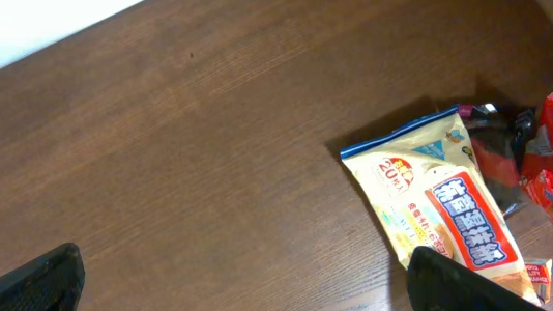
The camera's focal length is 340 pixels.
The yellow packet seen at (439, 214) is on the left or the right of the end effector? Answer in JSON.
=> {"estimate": "right"}
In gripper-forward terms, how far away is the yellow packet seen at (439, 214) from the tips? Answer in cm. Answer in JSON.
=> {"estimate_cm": 19.9}
